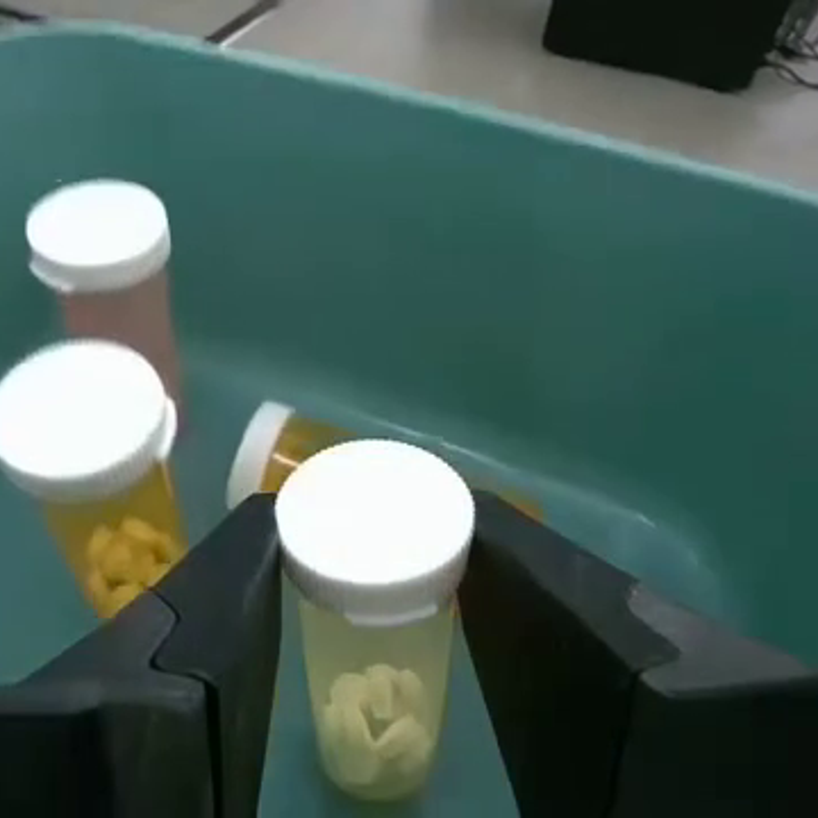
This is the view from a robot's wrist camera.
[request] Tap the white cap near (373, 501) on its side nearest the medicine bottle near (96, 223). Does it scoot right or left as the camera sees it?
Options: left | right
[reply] right
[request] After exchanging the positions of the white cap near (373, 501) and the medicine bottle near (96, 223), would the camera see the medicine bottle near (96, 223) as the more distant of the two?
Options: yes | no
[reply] no
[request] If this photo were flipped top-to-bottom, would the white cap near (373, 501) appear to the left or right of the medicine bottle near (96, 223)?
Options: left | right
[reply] right
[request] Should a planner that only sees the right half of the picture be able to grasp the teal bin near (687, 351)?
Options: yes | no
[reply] yes
